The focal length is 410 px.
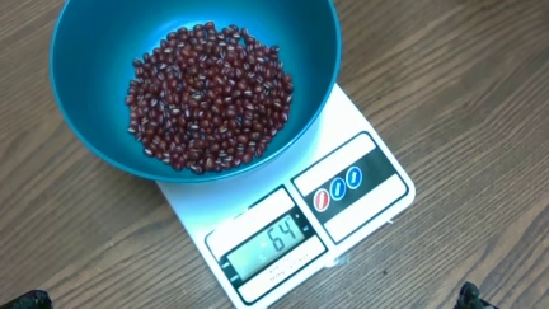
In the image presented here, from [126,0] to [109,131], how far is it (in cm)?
9.1

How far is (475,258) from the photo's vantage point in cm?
30.0

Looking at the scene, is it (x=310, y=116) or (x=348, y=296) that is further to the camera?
(x=348, y=296)

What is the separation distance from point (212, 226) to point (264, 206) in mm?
39

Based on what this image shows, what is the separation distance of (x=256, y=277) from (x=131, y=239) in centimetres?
9.9

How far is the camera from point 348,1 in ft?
1.213

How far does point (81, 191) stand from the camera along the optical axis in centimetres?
31.3

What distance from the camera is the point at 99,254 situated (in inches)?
11.69

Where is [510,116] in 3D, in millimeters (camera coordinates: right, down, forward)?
(187, -30, 335)

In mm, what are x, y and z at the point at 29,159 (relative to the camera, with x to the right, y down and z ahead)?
(-196, 4, 321)

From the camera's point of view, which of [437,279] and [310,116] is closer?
[310,116]

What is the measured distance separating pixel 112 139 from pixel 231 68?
0.096 metres

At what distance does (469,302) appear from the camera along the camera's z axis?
0.292 feet

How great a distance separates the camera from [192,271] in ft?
0.964

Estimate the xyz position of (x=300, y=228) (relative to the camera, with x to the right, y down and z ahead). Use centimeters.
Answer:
(1.8, 5.2, 28.8)

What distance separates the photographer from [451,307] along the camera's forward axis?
289mm

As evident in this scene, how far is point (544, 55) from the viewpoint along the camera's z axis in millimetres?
353

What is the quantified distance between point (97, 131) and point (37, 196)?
0.111 meters

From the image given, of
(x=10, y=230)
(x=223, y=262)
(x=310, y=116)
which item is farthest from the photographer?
(x=10, y=230)

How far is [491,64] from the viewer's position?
13.79 inches

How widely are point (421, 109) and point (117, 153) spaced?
234 mm

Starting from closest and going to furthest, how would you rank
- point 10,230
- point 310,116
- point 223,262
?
point 310,116 < point 223,262 < point 10,230

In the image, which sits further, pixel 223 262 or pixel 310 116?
pixel 223 262
